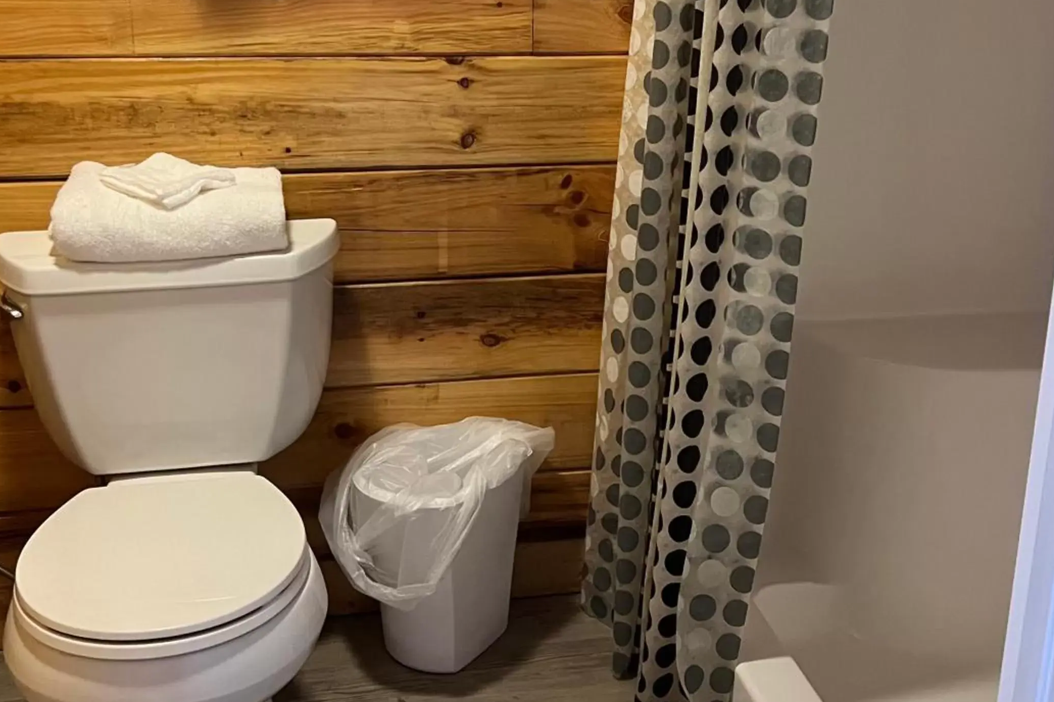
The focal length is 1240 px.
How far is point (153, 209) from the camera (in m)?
1.830
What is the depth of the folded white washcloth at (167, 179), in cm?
187.8
